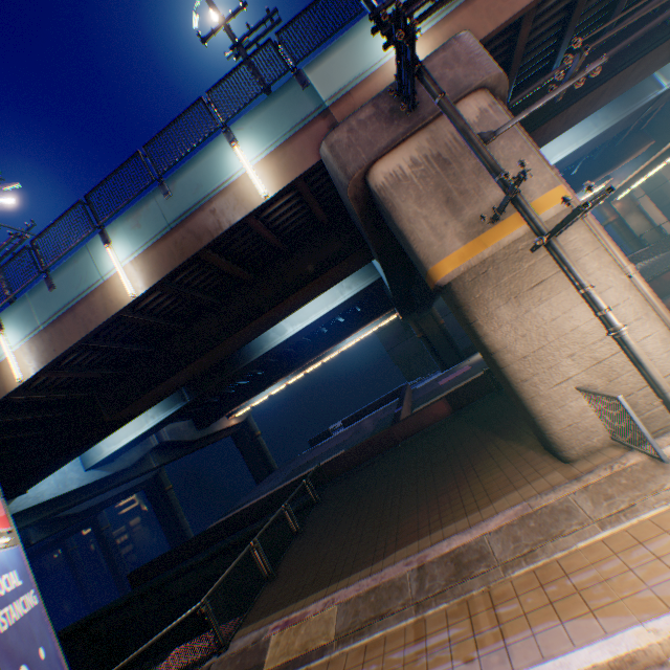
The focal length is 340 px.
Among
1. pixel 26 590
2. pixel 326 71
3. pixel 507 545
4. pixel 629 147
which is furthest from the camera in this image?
pixel 629 147

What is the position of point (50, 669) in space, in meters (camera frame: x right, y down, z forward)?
(-5.27, 6.21, 6.21)

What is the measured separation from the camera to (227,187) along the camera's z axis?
31.6 ft

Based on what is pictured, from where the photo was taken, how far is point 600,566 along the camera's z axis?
4465 mm

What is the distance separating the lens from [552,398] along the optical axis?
6875mm

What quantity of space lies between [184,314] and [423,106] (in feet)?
34.2

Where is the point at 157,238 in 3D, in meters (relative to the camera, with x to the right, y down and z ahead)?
(-5.34, -2.91, 10.08)

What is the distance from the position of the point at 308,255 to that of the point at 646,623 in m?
11.7

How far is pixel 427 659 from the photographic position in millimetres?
4625

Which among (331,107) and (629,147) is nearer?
(331,107)

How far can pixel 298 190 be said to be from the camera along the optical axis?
9.66m

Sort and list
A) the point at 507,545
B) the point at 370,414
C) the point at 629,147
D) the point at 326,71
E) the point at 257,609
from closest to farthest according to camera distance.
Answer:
the point at 507,545 → the point at 257,609 → the point at 326,71 → the point at 629,147 → the point at 370,414

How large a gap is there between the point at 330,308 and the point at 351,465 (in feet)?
26.8

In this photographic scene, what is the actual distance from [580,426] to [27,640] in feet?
36.0

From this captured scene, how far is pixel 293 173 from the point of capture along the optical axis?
9180 millimetres

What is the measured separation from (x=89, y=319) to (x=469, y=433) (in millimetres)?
13247

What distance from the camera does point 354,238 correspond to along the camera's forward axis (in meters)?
12.2

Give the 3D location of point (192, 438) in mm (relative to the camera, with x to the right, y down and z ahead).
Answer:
(-13090, 9446, 30688)

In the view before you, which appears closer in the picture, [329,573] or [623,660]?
[623,660]

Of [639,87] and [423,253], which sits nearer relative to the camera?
[423,253]

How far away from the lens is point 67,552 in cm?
6462

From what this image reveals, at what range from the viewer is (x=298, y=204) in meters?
10.8

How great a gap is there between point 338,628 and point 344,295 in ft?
45.5
